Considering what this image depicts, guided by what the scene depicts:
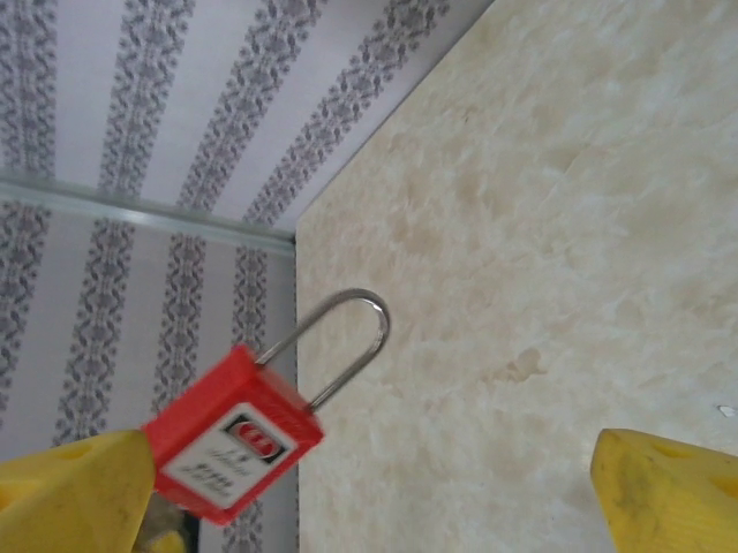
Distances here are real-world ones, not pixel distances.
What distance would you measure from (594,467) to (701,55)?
37.1cm

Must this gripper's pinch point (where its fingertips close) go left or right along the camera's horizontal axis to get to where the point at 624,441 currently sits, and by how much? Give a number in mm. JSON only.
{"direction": "right", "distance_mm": 47}

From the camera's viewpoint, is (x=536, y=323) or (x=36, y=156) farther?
(x=36, y=156)

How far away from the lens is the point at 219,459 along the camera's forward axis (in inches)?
5.37

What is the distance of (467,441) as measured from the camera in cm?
46.8

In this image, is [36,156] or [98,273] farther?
[98,273]

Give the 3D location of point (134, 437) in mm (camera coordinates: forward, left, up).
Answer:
(87, 46, -30)

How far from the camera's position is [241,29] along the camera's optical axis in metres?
0.561

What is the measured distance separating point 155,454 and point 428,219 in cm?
49.1

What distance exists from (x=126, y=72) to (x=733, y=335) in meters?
0.719

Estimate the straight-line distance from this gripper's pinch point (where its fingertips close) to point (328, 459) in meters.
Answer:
0.665

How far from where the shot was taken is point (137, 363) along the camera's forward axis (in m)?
0.789

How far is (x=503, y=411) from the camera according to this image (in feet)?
1.432

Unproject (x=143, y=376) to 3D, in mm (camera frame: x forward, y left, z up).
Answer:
(788, 395, -166)

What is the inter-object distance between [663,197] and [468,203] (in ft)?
0.704

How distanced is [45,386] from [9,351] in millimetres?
75

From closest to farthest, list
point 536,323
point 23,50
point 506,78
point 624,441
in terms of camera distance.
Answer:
point 624,441 → point 536,323 → point 506,78 → point 23,50

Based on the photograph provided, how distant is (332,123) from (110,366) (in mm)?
553

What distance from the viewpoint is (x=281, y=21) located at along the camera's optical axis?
1.820ft

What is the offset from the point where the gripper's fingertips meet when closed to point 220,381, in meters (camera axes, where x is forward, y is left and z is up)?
(0.044, 0.046, 0.005)

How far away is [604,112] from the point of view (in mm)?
391

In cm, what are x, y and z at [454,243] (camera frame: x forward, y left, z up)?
(53.2, -10.0, 4.4)

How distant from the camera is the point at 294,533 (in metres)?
0.821

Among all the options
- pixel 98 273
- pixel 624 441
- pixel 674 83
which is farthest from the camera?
pixel 98 273

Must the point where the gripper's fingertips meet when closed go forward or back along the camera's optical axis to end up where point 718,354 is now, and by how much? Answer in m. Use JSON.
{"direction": "forward", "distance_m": 0.201}

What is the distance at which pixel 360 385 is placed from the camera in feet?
2.164

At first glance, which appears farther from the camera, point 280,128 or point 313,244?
point 313,244
